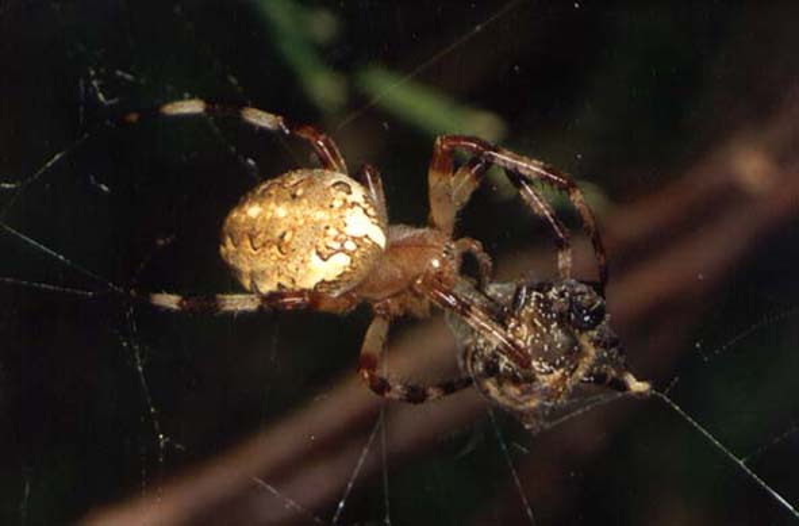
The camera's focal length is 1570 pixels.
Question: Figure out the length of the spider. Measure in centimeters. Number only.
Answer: 2.8

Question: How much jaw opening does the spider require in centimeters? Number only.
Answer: 1.3

